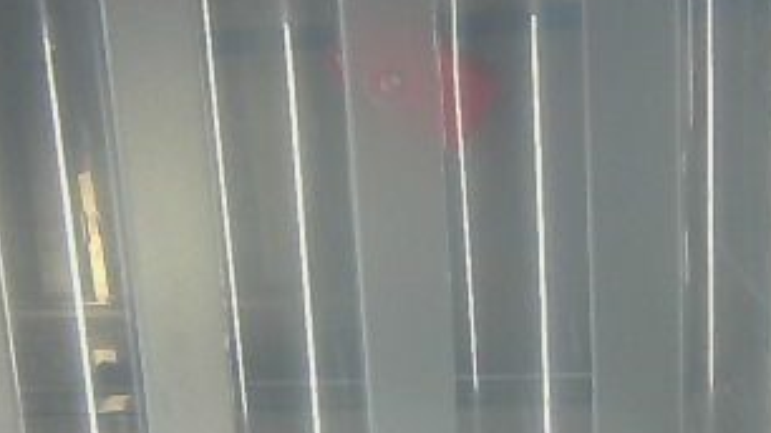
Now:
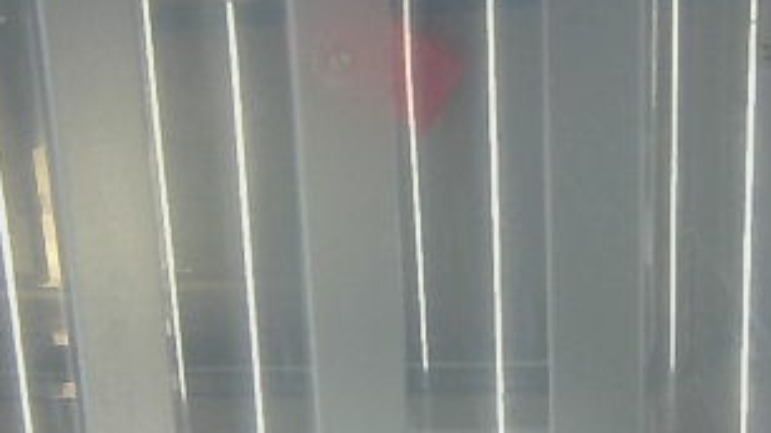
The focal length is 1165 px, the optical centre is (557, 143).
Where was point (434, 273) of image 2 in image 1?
[481, 285]
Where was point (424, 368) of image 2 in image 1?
[473, 381]
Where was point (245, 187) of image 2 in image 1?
[301, 205]
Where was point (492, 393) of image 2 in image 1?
[537, 401]
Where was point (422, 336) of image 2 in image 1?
[469, 345]
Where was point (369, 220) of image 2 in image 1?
[418, 235]
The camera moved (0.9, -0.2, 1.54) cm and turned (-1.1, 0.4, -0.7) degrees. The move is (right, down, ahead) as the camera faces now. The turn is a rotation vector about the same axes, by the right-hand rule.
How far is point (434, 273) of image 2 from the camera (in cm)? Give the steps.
In image 1: (481, 285)
Lens distortion: small
Without the rotation = (481, 285) rotated by (1.1, -0.4, 0.7) degrees = (471, 261)
Shift in x = 471 - 434 = 37 px
Pixels from centre = 471 - 557 = -86 px
Depth = (focal length * move right - pixels from centre * move ahead) / shift = (1165 * 0.9 - (-86) * 1.54) / 37 = (1048.5 - (-132.44)) / 37 = 1180.94 / 37 = 31.9 cm
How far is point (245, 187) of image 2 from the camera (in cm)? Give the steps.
In image 1: (301, 205)
Lens distortion: small
Without the rotation = (301, 205) rotated by (1.1, -0.4, 0.7) degrees = (292, 179)
Shift in x = 292 - 245 = 47 px
Pixels from centre = 292 - 557 = -265 px
Depth = (focal length * move right - pixels from centre * move ahead) / shift = (1165 * 0.9 - (-265) * 1.54) / 47 = (1048.5 - (-408.1)) / 47 = 1456.6 / 47 = 31.0 cm
